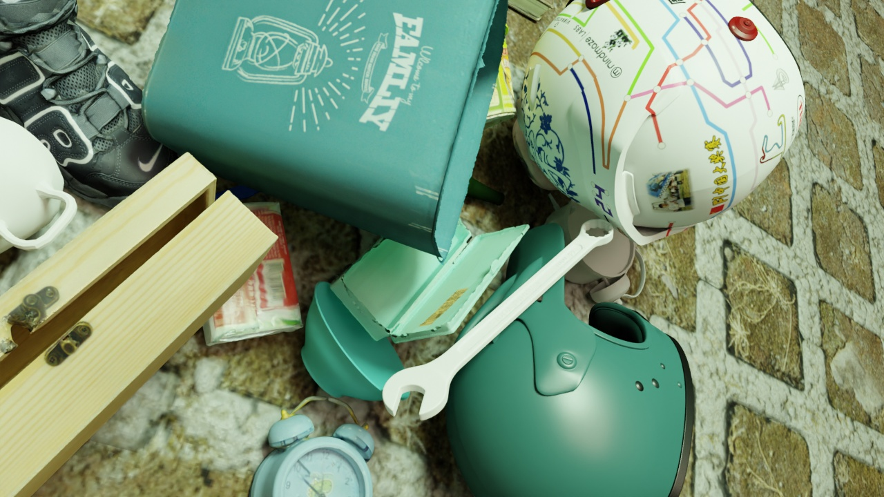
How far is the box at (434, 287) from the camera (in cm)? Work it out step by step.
Opposite edges: (330, 285), (521, 238)
True size ≈ 18.1 cm
Apparent size = √((521 - 330)² + (285 - 238)²) = 197 px
Focal length ≈ 630 px
Depth = focal length × true size / apparent size = 630 × 18.1 / 197 = 57.9 cm
